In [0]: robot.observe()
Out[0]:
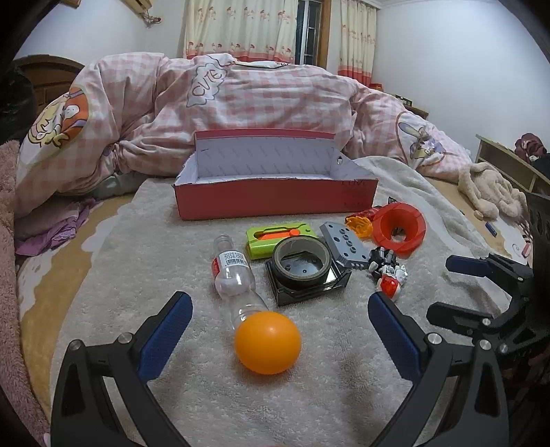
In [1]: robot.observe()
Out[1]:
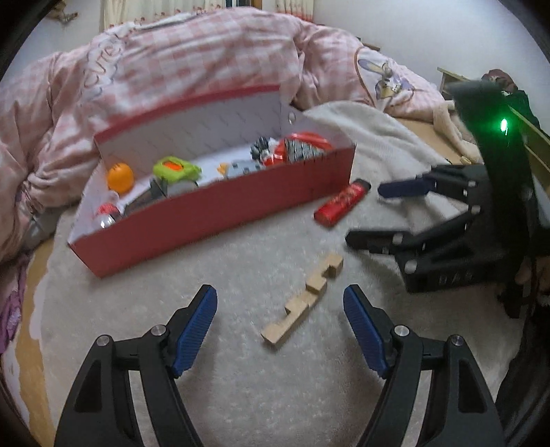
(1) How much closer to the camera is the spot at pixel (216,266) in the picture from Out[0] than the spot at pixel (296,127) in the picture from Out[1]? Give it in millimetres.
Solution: 118 mm.
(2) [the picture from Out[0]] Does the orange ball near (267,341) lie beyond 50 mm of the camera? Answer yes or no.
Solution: Yes.
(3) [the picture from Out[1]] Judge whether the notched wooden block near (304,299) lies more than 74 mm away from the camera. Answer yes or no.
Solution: Yes.
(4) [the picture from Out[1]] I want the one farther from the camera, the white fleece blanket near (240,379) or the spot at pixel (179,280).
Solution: The spot at pixel (179,280).
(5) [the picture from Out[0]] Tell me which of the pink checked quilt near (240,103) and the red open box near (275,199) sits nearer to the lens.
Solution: The red open box.
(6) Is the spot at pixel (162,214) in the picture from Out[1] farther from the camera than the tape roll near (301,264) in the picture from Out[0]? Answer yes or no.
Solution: No.
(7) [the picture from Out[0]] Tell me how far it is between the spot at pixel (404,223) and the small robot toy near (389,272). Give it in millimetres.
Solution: 108 mm.
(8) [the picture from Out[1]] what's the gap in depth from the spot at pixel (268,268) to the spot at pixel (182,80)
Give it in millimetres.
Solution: 67 mm.
